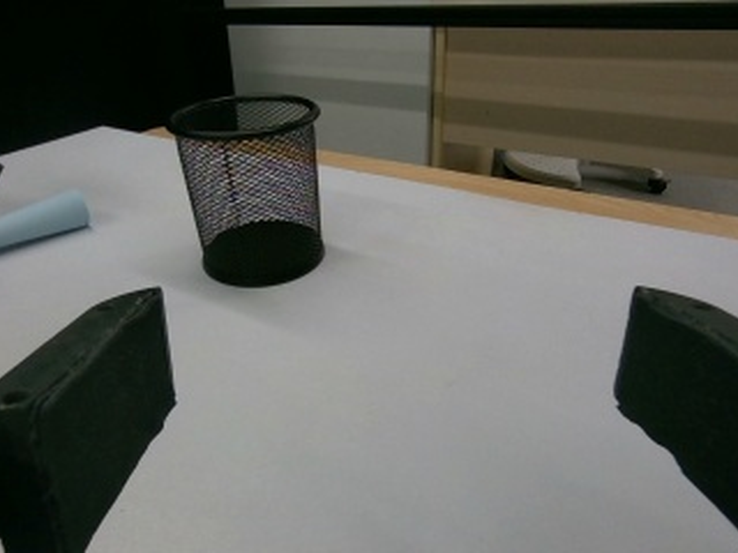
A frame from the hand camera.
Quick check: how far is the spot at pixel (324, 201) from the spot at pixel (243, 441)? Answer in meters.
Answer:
About 0.252 m.
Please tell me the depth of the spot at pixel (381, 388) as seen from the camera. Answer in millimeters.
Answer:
About 235 mm.
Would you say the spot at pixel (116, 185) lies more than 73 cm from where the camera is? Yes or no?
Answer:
No.
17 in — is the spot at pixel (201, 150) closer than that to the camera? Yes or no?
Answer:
Yes.
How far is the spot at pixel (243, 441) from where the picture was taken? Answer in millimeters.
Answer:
About 210 mm.
